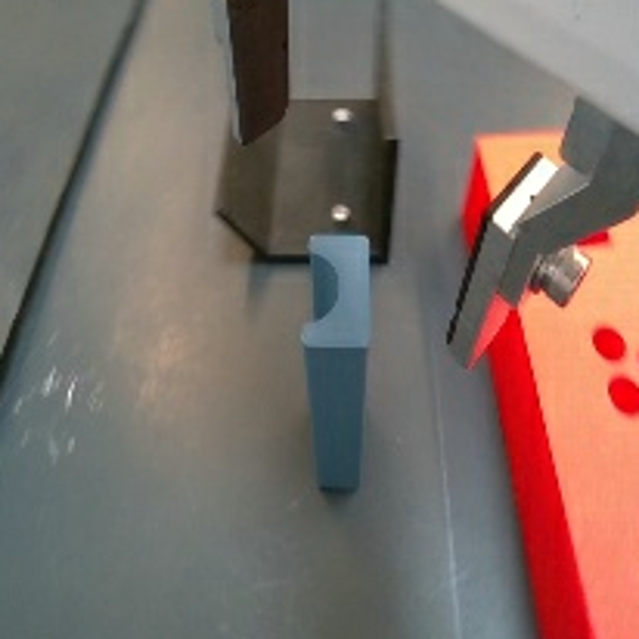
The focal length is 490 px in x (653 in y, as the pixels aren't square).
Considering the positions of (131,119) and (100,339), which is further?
(131,119)

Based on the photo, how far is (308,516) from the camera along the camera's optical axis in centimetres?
24.2

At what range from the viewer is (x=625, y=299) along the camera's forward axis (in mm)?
231

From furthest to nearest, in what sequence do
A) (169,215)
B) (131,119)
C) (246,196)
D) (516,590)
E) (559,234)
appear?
(131,119) → (169,215) → (246,196) → (516,590) → (559,234)

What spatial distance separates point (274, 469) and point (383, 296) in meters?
0.10

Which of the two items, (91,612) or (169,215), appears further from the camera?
(169,215)

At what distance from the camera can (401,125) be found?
0.37 metres

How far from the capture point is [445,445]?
0.26m

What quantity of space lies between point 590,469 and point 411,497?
8.3 centimetres

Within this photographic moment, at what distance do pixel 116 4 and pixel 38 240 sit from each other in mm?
207

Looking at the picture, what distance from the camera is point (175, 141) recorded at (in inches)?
14.53

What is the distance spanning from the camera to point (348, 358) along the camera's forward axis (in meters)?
0.17

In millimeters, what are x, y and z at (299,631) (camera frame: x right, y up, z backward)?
(-9, -105, -219)

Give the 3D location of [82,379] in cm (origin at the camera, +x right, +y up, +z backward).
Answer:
(-13.7, -2.6, -28.0)

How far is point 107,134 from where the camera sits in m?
0.37

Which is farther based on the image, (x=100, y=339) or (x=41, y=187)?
(x=41, y=187)

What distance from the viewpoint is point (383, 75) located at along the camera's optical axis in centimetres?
30.2

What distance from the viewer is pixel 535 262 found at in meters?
0.10

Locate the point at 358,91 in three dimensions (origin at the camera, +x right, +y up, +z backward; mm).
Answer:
(31, 137, -387)

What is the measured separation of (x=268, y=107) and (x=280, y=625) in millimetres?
170

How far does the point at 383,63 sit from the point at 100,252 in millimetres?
207

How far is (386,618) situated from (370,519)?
0.04m

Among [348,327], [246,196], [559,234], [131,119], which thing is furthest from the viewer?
[131,119]
